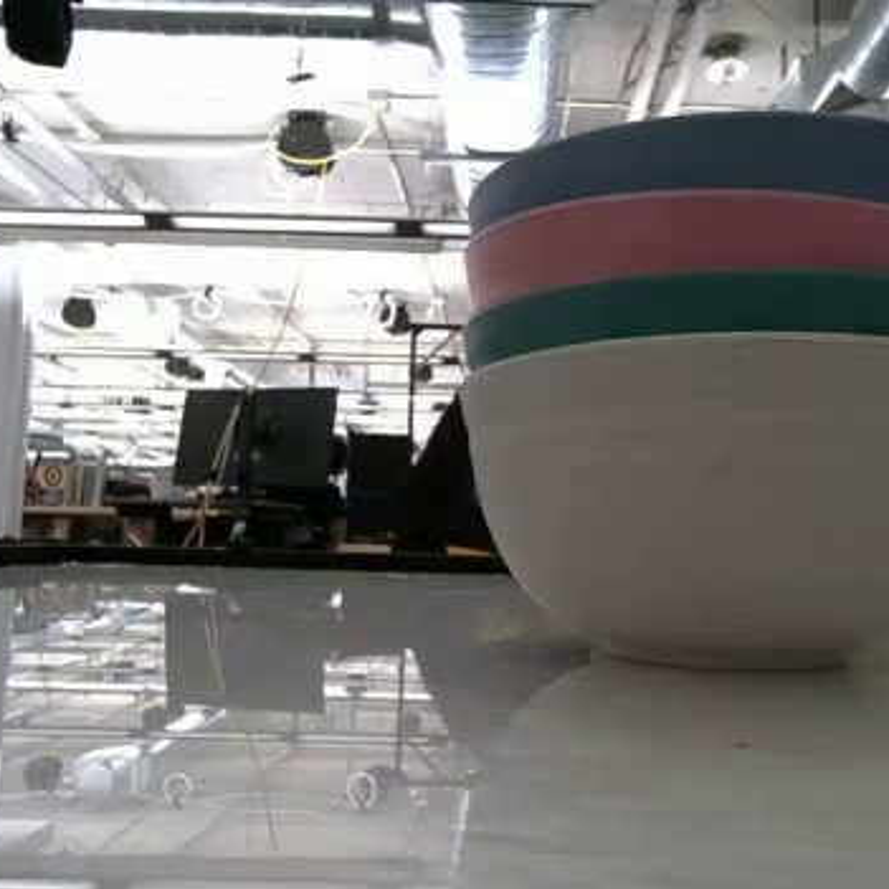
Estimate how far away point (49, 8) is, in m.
0.415
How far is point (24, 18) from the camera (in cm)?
41.4
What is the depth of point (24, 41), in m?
0.420
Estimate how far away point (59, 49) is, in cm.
42.7
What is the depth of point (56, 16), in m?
0.418
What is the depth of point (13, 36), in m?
0.421
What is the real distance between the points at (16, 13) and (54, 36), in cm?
1.8
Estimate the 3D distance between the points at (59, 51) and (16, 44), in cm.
2.0
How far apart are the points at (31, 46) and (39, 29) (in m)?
0.010
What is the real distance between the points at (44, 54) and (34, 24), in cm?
1.4
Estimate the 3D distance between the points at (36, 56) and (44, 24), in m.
0.017
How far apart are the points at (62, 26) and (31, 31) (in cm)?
1.5
